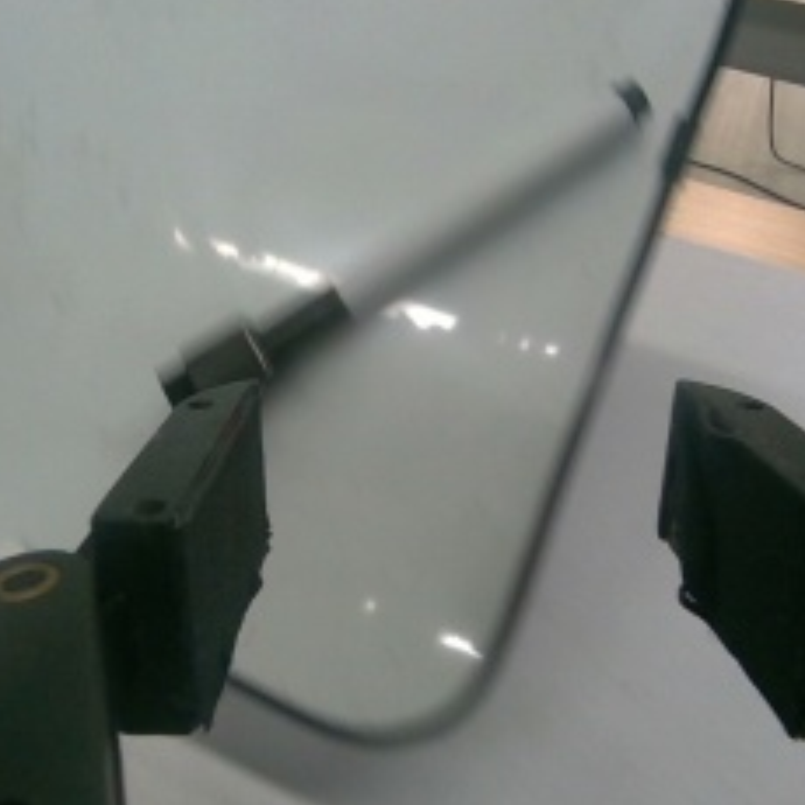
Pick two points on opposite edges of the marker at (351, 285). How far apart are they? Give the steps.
Real span: about 12.6 cm
Endpoints: (168, 399), (648, 103)
Apparent span = sqrt((648 - 168)^2 + (399 - 103)^2) = 564 px
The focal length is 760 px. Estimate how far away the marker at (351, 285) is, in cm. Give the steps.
Distance from the camera = focal length * real span / apparent span = 760 * 12.6 / 564 = 17.0 cm
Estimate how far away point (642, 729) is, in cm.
20.0
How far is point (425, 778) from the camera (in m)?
0.187
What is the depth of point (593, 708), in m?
0.203
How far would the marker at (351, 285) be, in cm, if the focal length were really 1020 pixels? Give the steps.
Distance from the camera = focal length * real span / apparent span = 1020 * 12.6 / 564 = 22.8 cm
